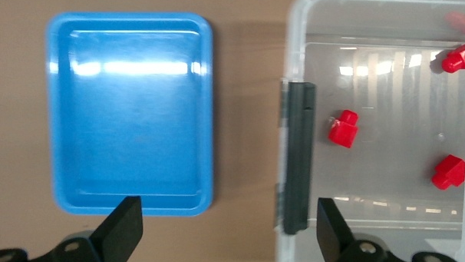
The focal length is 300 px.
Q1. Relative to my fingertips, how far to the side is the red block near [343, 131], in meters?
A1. Approximately 0.16 meters right.

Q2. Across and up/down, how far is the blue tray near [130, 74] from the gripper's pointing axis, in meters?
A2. You'd move 0.19 meters left and 0.08 meters up.

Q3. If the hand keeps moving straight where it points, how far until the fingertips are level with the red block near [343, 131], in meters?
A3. 0.31 meters forward.

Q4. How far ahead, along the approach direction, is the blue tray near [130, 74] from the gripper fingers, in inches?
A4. 14 inches or so.

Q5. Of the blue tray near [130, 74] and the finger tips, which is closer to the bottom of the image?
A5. The finger tips are closer to the bottom edge than the blue tray near [130, 74].

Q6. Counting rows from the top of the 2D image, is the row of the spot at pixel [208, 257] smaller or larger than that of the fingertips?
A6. The row number is larger for the spot at pixel [208, 257].

